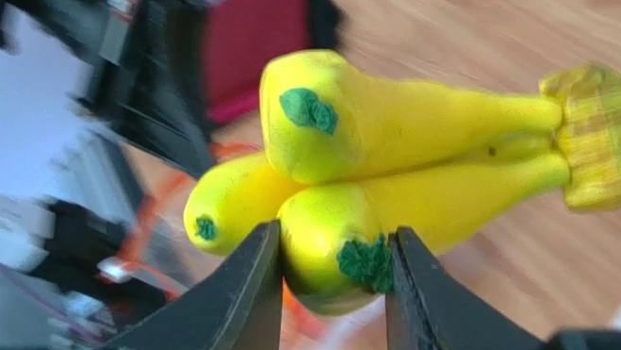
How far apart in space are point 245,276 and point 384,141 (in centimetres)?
6.5

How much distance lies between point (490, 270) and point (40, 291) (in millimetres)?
635

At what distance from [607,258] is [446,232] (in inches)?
15.29

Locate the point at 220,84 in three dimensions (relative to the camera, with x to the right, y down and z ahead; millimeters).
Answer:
(-119, -120, 811)

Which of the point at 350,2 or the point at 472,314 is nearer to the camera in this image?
the point at 472,314

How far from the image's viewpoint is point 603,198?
0.222m

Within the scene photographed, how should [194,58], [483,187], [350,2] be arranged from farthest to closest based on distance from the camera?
[350,2], [194,58], [483,187]

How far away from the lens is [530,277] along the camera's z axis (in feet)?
1.718

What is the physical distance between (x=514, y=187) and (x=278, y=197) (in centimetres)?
9.2

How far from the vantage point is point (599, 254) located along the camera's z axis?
0.503 meters

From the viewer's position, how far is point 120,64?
0.388m

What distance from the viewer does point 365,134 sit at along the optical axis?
14.9 cm

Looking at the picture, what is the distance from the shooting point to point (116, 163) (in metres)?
0.918

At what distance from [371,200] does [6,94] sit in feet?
2.917

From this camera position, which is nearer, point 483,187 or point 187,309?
point 187,309

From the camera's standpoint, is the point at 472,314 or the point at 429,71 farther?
the point at 429,71

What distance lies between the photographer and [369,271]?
13.0 cm

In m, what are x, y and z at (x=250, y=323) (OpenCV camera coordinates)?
(-0.009, 0.022, 0.091)

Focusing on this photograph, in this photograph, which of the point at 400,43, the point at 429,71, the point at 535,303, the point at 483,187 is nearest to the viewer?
the point at 483,187

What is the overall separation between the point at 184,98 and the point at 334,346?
30.6cm

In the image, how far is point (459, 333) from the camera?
3.09 inches

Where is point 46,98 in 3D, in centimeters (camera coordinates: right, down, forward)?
(-40.0, -11.7, 93.5)

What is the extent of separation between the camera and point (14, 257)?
639 millimetres
